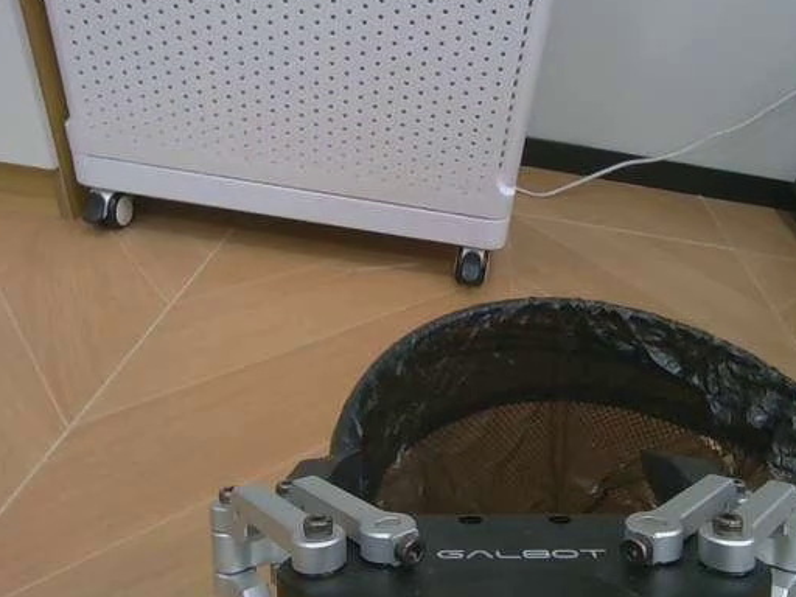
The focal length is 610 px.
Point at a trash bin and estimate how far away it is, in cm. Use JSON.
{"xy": [524, 404], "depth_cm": 34.6}
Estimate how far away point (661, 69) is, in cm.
110.2
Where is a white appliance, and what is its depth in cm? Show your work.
Pixel: (341, 83)
Opposite edges: (70, 111), (527, 111)
Size in pixels = 527 - 70 = 457 px
Physical size: about 52.5 cm
Depth = focal length * physical size / size in pixels = 610 * 52.5 / 457 = 70.1 cm
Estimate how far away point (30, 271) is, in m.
0.681
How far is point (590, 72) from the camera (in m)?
1.112
